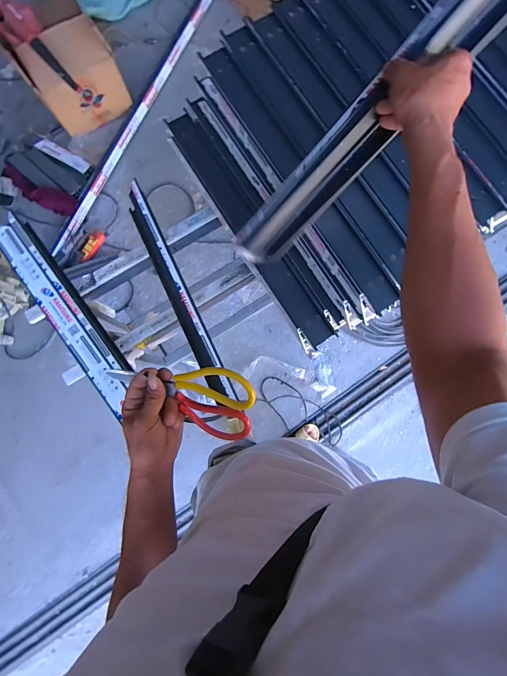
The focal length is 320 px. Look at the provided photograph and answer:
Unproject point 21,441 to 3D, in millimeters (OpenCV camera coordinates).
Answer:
(-1051, 469, 1445)

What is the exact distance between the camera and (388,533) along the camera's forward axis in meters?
0.205

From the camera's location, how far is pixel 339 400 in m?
1.430

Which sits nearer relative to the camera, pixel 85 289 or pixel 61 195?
pixel 85 289

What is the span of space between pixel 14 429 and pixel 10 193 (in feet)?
3.868

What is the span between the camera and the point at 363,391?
1.418 metres

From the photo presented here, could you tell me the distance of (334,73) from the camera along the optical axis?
59.2 centimetres

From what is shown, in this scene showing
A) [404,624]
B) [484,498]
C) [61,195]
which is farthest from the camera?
[61,195]

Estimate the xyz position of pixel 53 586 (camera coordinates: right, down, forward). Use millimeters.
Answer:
(-822, 1021, 1311)

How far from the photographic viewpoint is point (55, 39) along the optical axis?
4.254 feet

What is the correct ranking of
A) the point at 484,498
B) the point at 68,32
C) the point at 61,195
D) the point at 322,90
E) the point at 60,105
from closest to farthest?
the point at 484,498 < the point at 322,90 < the point at 68,32 < the point at 60,105 < the point at 61,195

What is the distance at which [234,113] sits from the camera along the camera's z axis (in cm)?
59.4

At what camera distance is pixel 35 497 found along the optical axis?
4.595 ft

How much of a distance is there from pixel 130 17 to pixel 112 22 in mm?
107

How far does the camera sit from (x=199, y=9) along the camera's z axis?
1713 millimetres

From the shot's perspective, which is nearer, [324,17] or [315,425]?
[324,17]

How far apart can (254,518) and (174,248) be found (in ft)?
2.099

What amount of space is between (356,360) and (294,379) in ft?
0.951

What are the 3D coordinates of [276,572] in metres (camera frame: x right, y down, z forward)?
(0.016, 0.164, 0.223)

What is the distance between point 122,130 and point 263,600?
6.504 feet

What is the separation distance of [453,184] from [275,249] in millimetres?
272

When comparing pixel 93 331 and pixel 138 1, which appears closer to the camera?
pixel 93 331

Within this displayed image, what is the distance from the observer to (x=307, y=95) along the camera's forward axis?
1.939ft
